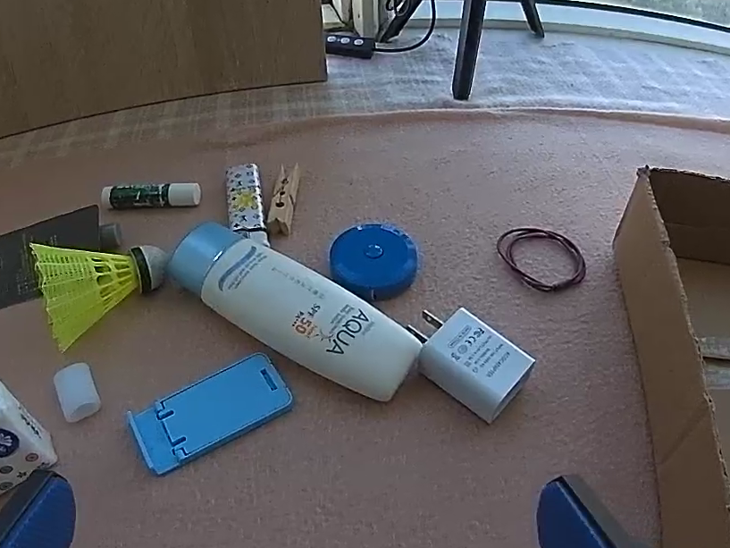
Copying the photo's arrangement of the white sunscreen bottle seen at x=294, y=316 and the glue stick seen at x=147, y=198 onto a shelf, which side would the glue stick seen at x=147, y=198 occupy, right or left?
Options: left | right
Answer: left
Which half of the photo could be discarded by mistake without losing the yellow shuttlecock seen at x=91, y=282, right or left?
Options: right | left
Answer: right
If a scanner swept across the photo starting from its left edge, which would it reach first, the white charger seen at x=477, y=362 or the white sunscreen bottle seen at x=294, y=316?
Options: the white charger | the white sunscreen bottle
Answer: the white sunscreen bottle
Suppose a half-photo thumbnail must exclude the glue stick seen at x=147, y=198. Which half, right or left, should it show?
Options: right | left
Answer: right
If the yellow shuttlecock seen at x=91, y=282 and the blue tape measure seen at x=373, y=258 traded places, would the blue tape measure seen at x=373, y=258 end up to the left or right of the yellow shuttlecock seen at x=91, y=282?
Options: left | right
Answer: left
